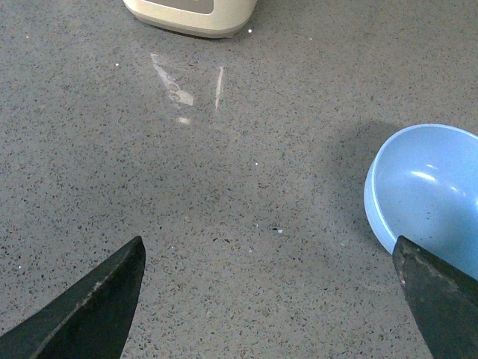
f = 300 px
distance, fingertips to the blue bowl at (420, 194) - 24.6 centimeters
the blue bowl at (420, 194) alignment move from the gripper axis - 16.6 centimeters to the right; 8.1 centimeters down
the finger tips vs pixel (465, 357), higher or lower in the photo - higher
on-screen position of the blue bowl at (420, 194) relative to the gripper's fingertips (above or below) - above
